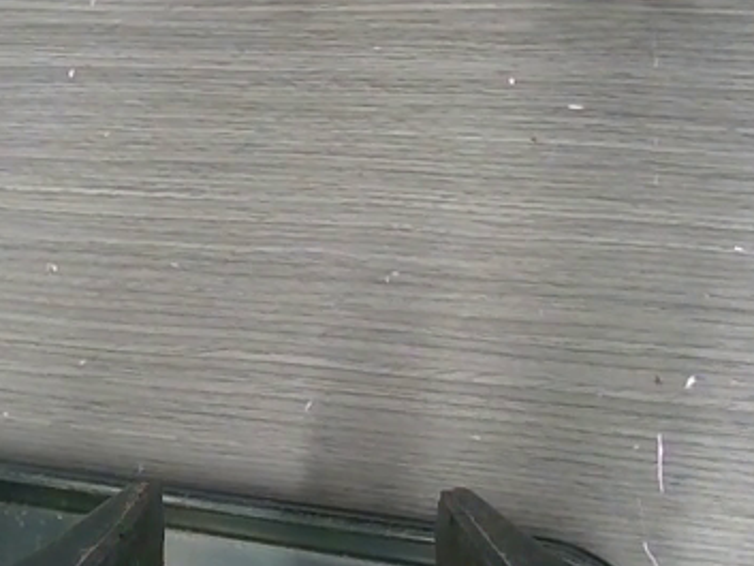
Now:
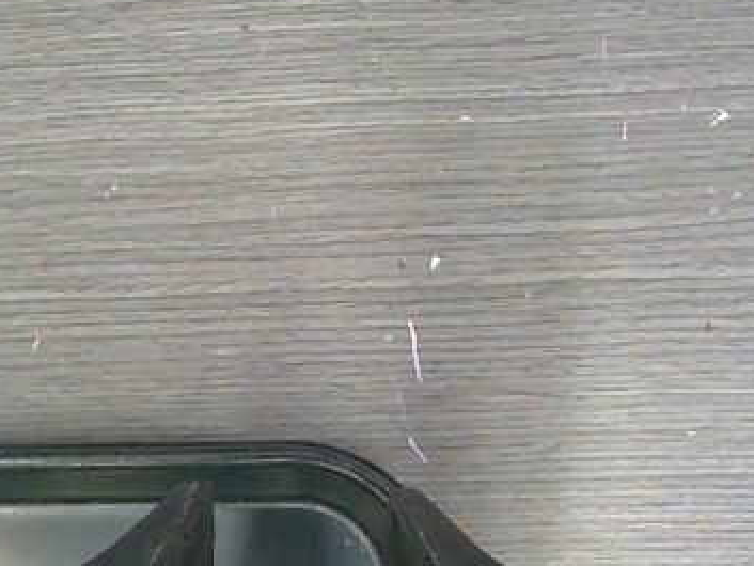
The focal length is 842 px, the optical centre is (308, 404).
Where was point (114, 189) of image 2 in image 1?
[395, 274]
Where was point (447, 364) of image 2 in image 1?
[690, 479]
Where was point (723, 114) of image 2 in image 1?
out of view
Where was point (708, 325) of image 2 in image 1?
out of view
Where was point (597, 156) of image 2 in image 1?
out of view
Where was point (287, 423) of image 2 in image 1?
[529, 512]
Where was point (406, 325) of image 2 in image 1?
[655, 438]
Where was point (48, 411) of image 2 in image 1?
[312, 466]
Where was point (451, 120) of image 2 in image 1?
[724, 249]
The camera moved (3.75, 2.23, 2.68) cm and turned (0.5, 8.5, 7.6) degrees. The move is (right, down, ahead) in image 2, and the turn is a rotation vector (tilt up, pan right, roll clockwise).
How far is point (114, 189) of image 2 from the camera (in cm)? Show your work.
In image 1: (395, 274)
Lens distortion: small
With the camera's turn undone = (395, 274) rotated by (-0.5, -8.5, -7.6) degrees = (253, 280)
Disparity in x = 253 - 114 = 139 px
Pixels from centre = 253 - 308 = -55 px
Depth = (focal length · move right - pixels from centre · move ahead) / disparity = (842 · 3.75 - (-55) · 2.68) / 139 = (3157.5 - (-147.4)) / 139 = 3304.9 / 139 = 23.8 cm
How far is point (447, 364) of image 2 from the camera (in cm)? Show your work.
In image 1: (690, 479)
Lens distortion: small
With the camera's turn undone = (690, 479) rotated by (-0.5, -8.5, -7.6) degrees = (555, 442)
Disparity in x = 555 - 447 = 108 px
Pixels from centre = 555 - 308 = 247 px
Depth = (focal length · move right - pixels from centre · move ahead) / disparity = (842 · 3.75 - 247 · 2.68) / 108 = (3157.5 - 661.96) / 108 = 2495.54 / 108 = 23.1 cm
